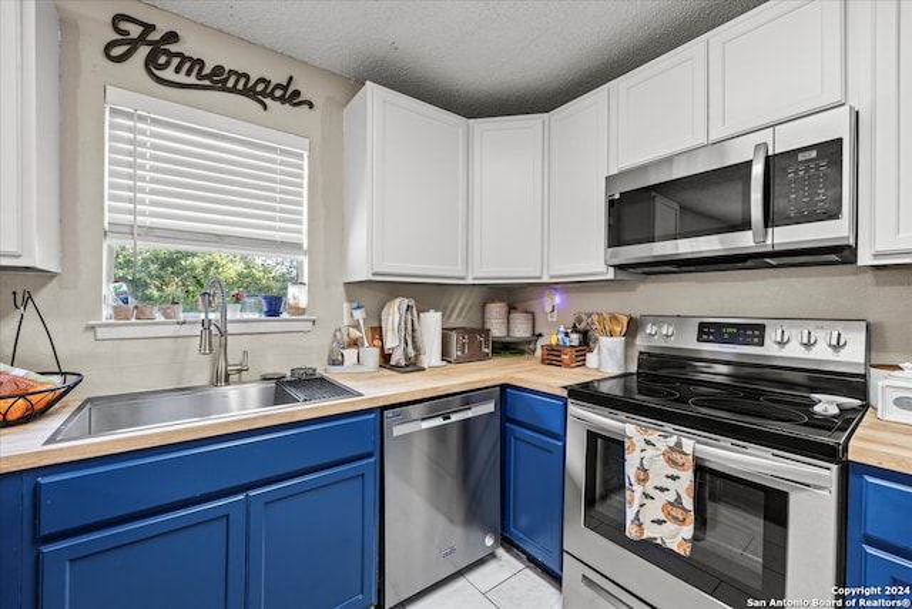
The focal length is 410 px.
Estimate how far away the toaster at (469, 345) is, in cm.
240.6
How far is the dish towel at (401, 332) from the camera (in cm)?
219.5
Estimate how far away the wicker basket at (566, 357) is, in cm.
228.7
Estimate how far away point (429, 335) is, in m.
2.287
